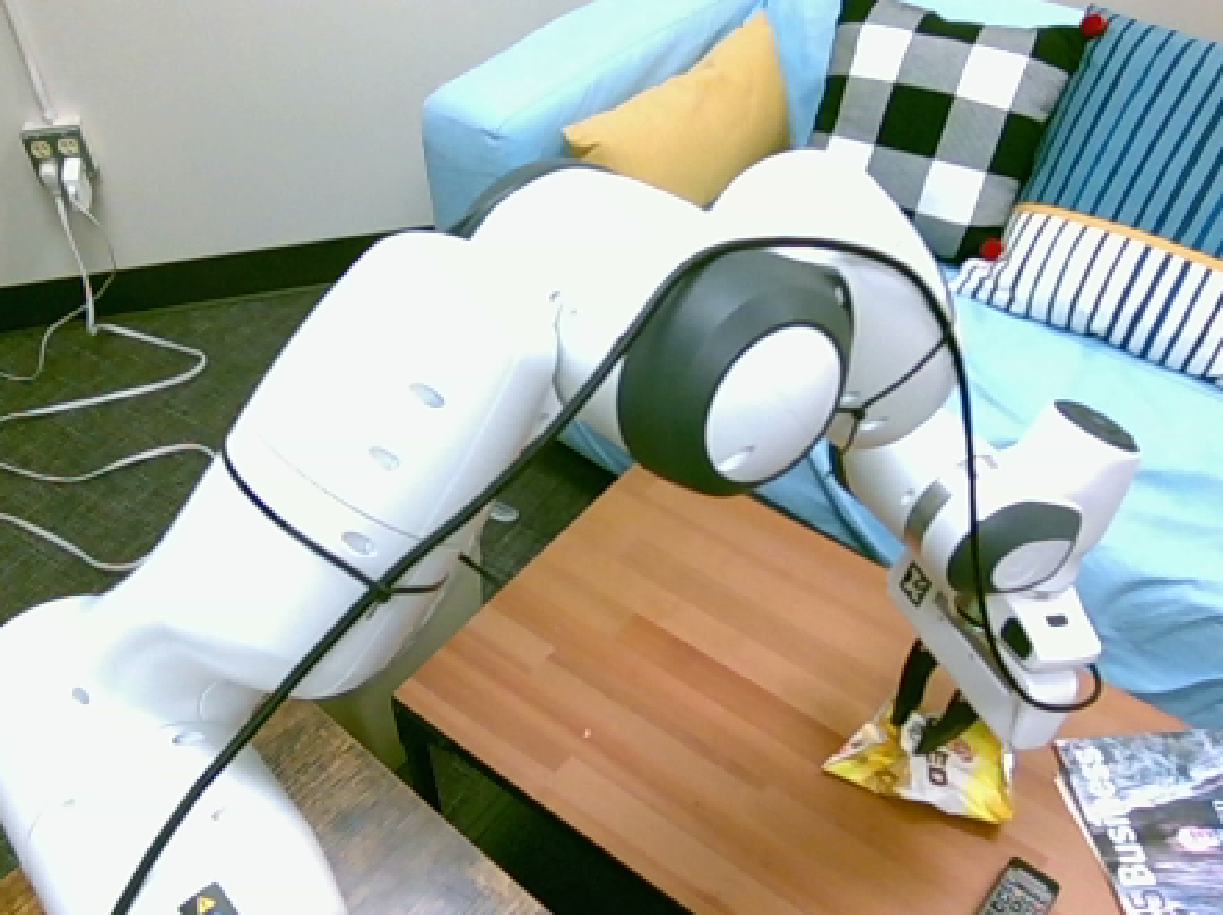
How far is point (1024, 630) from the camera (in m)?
0.813
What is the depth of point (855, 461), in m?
0.807
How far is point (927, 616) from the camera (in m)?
0.938
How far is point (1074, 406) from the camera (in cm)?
77.8
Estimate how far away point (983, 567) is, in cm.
74.0
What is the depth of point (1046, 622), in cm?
82.0
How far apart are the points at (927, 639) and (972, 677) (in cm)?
6.2
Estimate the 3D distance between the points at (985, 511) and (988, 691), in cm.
20.7
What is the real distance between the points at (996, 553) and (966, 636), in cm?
18.1
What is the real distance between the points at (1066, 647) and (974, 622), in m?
0.076
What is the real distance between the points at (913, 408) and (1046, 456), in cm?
23.6
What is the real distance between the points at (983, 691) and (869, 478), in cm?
21.7
